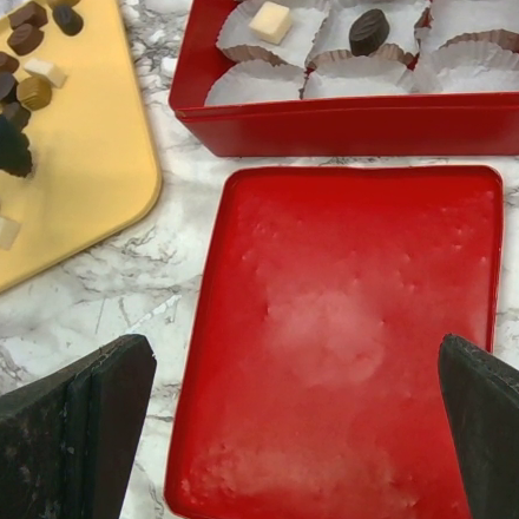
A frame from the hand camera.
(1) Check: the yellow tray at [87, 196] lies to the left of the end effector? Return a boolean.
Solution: true
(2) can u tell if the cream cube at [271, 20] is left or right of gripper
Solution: left
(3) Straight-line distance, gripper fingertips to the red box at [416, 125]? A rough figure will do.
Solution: approx. 9 inches
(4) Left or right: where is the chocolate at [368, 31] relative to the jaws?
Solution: right
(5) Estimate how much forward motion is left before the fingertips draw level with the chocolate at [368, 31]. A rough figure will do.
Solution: approx. 12 inches
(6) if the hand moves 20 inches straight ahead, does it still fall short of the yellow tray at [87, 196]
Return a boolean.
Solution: false
